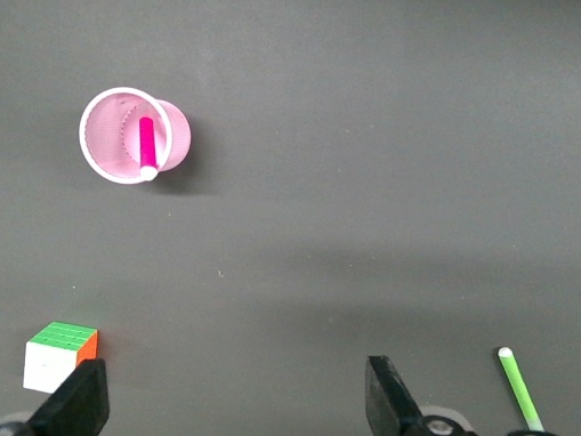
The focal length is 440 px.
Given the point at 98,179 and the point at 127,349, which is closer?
the point at 98,179

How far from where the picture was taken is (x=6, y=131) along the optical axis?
0.50m

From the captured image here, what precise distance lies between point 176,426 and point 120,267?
226mm

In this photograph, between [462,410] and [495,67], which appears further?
[462,410]

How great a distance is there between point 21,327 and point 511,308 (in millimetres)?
613

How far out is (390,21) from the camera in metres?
0.48

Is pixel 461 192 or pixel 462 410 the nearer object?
pixel 461 192

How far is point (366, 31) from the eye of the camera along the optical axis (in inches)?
18.90

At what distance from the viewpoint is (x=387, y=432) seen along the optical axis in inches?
4.88

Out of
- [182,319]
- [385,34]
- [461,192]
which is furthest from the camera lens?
[182,319]

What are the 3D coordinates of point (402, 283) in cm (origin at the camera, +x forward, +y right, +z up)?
(53.4, 13.2, -7.8)

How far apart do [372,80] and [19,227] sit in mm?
455

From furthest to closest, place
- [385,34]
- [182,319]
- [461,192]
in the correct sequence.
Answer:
[182,319] → [461,192] → [385,34]

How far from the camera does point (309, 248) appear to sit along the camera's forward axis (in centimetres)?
52.6

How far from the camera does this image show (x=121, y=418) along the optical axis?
57.3 centimetres

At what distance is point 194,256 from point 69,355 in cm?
18.3

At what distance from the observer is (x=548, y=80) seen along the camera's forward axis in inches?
19.23

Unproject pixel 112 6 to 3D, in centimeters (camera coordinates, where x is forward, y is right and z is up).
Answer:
(47.6, -19.7, 23.4)

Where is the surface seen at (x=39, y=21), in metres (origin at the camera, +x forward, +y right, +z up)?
(0.479, -0.283, 0.222)

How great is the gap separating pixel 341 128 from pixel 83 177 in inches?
12.12

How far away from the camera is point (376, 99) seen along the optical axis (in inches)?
19.43

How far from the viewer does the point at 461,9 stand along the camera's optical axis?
0.47 m

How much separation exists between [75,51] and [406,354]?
0.53 metres
